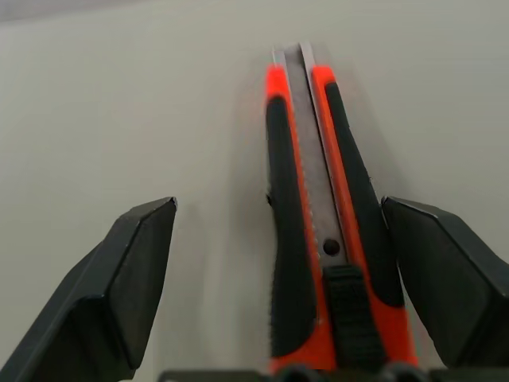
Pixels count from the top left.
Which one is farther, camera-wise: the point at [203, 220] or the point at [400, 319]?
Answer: Comparing the point at [203, 220] with the point at [400, 319], the object at greater depth is the point at [203, 220].
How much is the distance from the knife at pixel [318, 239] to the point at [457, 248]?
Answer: Taking depth into account, the knife at pixel [318, 239] and the point at [457, 248] are 4 centimetres apart.
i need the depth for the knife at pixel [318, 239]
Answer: By my estimate, the knife at pixel [318, 239] is 9 centimetres from the camera.
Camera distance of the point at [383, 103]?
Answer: From where the picture was taken, the point at [383, 103] is about 12 centimetres away.
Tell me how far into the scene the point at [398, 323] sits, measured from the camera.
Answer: The point at [398, 323] sits 8 centimetres from the camera.
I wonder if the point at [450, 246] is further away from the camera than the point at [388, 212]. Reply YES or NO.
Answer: NO.
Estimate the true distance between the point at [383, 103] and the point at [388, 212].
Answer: Straight-line distance, the point at [383, 103] to the point at [388, 212]: 5 centimetres.
